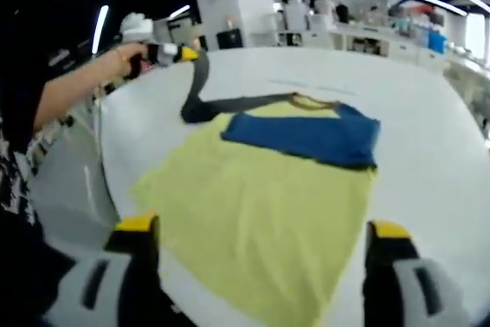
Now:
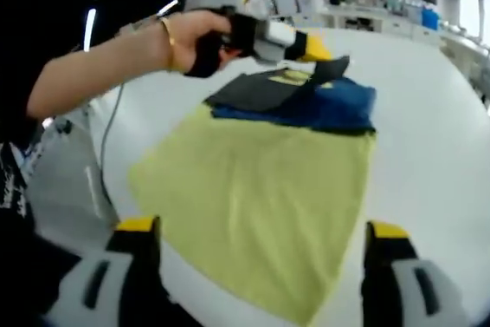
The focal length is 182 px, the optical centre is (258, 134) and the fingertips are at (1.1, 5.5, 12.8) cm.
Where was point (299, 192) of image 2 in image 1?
[301, 220]
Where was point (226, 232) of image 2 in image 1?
[230, 251]
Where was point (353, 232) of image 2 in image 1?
[350, 257]
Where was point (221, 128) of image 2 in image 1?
[229, 151]
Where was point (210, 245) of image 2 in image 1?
[215, 262]
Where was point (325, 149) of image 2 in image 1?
[328, 182]
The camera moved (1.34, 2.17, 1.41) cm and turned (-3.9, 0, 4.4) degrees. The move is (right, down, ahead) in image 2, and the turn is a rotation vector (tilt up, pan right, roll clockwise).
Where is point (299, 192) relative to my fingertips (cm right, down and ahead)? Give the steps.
Same point in image 1: (301, 220)
Lens distortion: too large to triangulate
Depth: about 18.7 cm
Right of the camera: about 4.3 cm
Down from the camera: about 6.3 cm
From the fingertips = (right, down, depth) - fingertips = (4.3, 6.3, 18.7) - (1.1, 5.5, 12.8) = (3.2, 0.8, 5.9) cm
Would the fingertips close on that exact spot? no
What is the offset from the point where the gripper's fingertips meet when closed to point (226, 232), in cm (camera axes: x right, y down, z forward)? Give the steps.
Same point in image 1: (230, 251)
Lens distortion: too large to triangulate
Depth: about 17.0 cm
Right of the camera: about -3.4 cm
Down from the camera: about 10.4 cm
From the fingertips = (right, down, depth) - fingertips = (-3.4, 10.4, 17.0) - (1.1, 5.5, 12.8) = (-4.5, 4.9, 4.2) cm
Would the fingertips close on that exact spot? no
